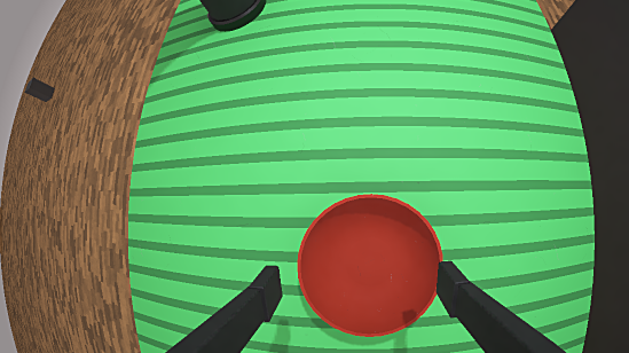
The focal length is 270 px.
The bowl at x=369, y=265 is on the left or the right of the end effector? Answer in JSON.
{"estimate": "right"}
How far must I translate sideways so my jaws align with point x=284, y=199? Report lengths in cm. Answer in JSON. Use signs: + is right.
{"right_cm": -7.5}
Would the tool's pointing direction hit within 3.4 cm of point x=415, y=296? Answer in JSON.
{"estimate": false}
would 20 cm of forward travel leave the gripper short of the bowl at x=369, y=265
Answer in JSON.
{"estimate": false}
